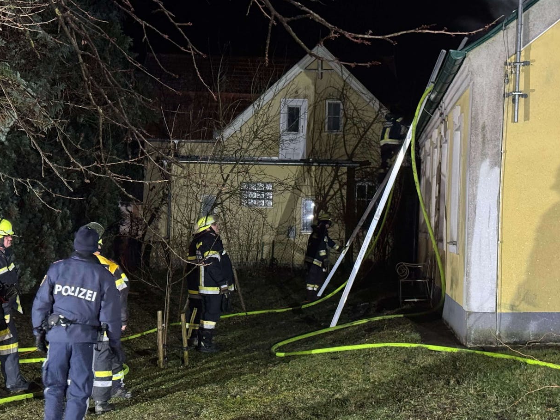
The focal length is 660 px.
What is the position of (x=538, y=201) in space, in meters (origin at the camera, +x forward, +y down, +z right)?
(7.53, -0.09, 2.89)

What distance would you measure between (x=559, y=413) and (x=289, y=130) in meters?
15.5

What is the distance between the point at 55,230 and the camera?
1330 cm

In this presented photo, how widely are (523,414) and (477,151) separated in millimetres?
3135

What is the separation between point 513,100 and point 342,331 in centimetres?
389

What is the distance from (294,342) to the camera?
9.08 m

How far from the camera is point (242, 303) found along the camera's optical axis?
1207 centimetres

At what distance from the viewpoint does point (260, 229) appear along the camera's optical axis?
63.7 feet

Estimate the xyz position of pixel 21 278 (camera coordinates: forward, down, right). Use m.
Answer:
(12.00, 1.27, -4.76)

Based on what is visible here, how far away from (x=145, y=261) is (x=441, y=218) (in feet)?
31.6

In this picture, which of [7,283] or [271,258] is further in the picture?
[271,258]

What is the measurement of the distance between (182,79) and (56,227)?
11904mm

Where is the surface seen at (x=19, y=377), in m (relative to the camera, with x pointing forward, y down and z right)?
(7.12, 1.84, -2.85)

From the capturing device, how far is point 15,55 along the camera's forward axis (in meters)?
9.21

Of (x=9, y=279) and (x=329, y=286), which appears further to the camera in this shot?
(x=329, y=286)

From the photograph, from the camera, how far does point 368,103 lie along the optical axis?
20.3 m

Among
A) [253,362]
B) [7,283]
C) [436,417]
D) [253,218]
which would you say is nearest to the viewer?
[436,417]

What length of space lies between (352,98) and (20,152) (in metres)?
10.9

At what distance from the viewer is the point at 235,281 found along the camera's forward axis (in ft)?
36.0

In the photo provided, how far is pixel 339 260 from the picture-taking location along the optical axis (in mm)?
10955

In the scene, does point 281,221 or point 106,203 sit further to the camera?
point 281,221

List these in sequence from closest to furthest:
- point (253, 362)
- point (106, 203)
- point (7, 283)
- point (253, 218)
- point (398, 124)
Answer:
point (7, 283), point (253, 362), point (398, 124), point (106, 203), point (253, 218)

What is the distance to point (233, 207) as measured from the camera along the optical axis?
1911 cm
